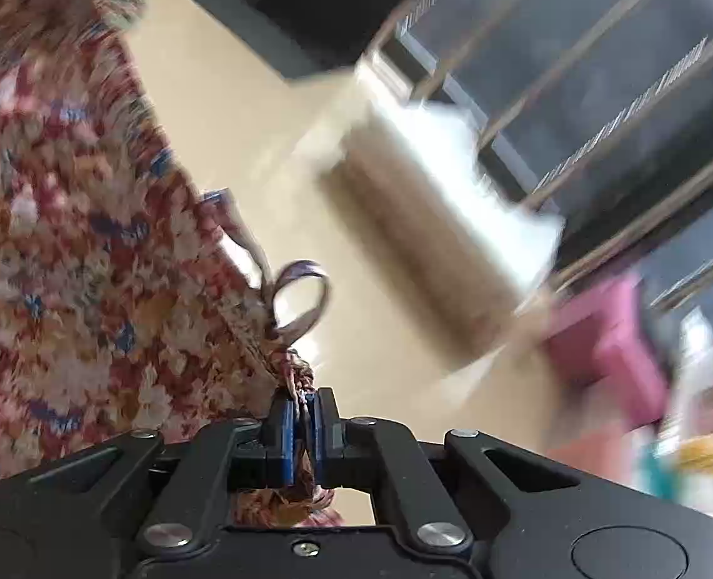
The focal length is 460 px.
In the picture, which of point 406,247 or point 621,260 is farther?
point 621,260

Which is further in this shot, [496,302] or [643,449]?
[496,302]

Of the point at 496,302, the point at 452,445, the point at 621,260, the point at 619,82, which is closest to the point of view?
the point at 452,445

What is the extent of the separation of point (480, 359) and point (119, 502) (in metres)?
0.456

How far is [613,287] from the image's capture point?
612 millimetres

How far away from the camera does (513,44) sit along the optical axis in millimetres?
624

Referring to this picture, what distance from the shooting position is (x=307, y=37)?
60.7cm

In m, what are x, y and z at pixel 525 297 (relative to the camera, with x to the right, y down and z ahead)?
(0.162, 0.008, 0.425)

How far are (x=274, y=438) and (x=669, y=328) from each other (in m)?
0.659

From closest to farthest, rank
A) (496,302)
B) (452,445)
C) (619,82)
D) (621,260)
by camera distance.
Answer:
(452,445) < (496,302) < (619,82) < (621,260)

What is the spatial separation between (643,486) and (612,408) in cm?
20.8

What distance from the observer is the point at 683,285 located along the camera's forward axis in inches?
23.84

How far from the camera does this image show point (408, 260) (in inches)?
18.62

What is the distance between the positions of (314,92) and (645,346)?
1.682 ft

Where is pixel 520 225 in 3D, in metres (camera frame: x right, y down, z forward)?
(0.192, -0.074, 0.517)

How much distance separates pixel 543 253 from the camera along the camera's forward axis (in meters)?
0.486

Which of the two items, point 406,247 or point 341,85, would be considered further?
point 341,85

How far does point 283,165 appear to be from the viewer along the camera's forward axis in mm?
438

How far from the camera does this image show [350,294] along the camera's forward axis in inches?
15.87

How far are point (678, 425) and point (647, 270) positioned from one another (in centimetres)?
33.7

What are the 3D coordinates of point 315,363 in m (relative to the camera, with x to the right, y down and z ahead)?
(-0.030, 0.054, 0.340)

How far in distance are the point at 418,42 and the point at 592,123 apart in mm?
340

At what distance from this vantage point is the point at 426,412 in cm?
39.0
